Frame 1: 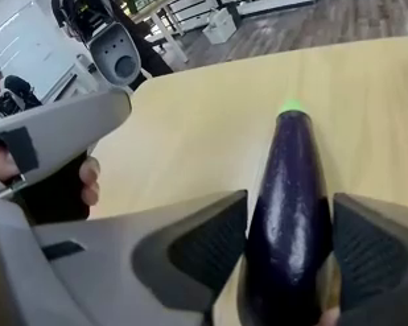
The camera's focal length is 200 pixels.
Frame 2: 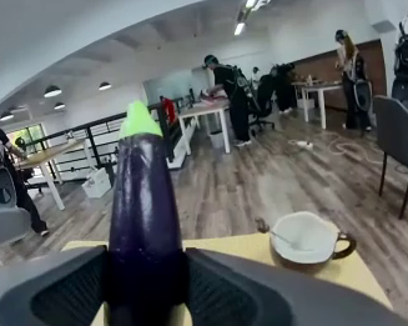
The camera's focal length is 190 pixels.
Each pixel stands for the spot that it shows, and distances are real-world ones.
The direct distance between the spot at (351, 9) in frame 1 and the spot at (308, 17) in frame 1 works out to 0.5 m.
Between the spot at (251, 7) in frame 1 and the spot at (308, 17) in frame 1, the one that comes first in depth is the spot at (308, 17) in frame 1.
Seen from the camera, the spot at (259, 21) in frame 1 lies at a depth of 2.0 m.
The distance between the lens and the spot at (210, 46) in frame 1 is 2.3 m.
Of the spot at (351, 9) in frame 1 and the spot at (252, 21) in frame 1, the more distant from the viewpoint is the spot at (252, 21) in frame 1.
